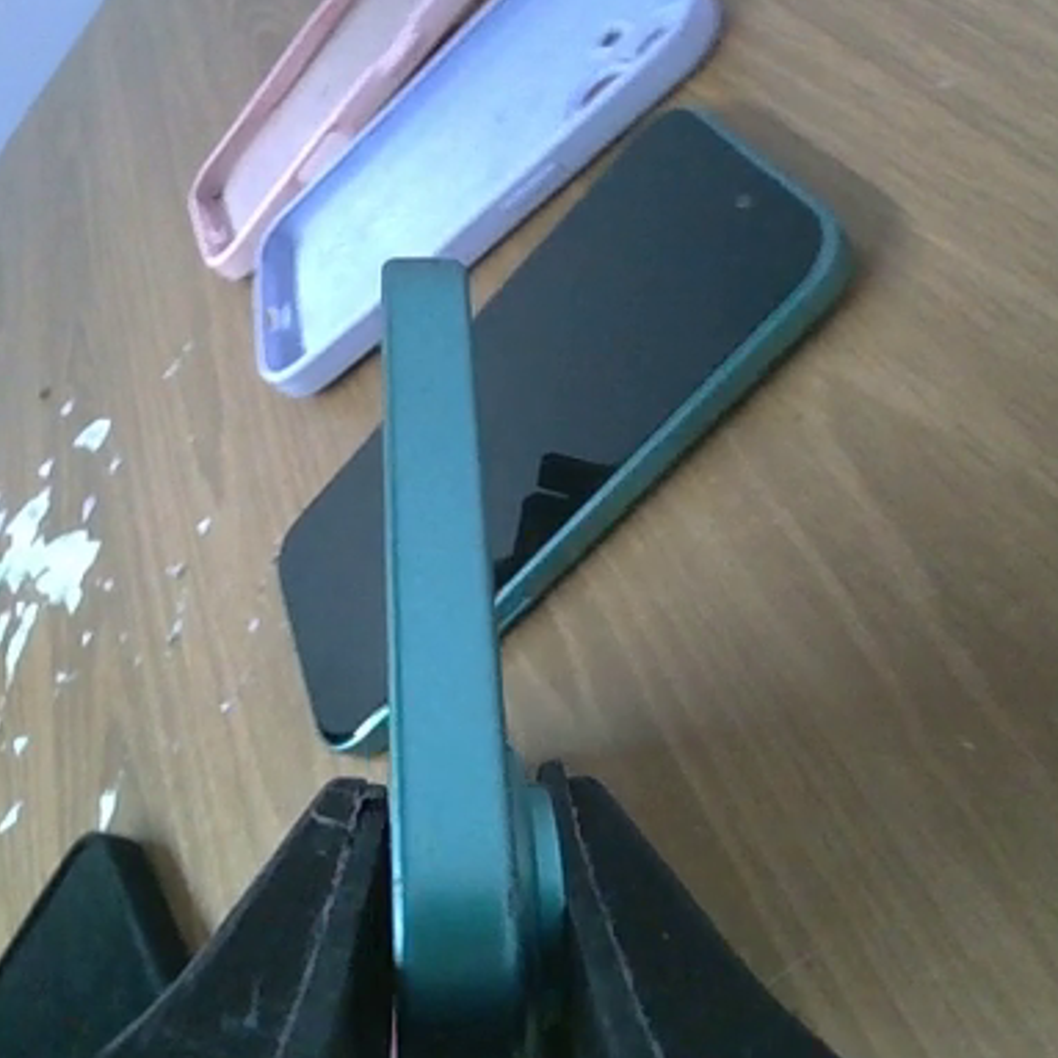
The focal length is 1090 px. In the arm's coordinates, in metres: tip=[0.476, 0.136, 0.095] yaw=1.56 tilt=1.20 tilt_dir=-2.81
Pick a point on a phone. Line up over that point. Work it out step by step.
Phone: at (694, 263)
Where the gripper would land: (864, 962)
Error right in the picture ≈ 0.001 m
Error up in the picture ≈ 0.122 m
Picture right, in the arm's axes = (cos(yaw), sin(yaw)) = (cos(1.56), sin(1.56)) = (0.011, 1.000)
Picture up, in the arm's axes = (-sin(yaw), cos(yaw)) = (-1.000, 0.011)
Move = error right × picture right + error up × picture up = 0.001 × (0.011, 1.000) + 0.122 × (-1.000, 0.011) = (-0.122, 0.002) m
Goal = tip + move = (0.476, 0.136) + (-0.122, 0.002) = (0.354, 0.138) m
Distance to move = √((-0.122)² + 0.002²) = 0.122 m
Lined up already (within 0.02 m)? 0.122 ≥ 0.02, so no
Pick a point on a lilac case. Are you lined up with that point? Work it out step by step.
Lilac case: at (603, 20)
Where the gripper would land: (864, 962)
Error right in the picture ≈ -0.013 m
Error up in the picture ≈ 0.220 m
Picture right, in the arm's axes = (cos(yaw), sin(yaw)) = (cos(1.56), sin(1.56)) = (0.011, 1.000)
Picture up, in the arm's axes = (-sin(yaw), cos(yaw)) = (-1.000, 0.011)
Move = error right × picture right + error up × picture up = -0.013 × (0.011, 1.000) + 0.220 × (-1.000, 0.011) = (-0.220, -0.011) m
Goal = tip + move = (0.476, 0.136) + (-0.220, -0.011) = (0.256, 0.125) m
Distance to move = √((-0.220)² + (-0.011)²) = 0.220 m
Lined up (within 0.02 m)? 0.220 ≥ 0.02, so no
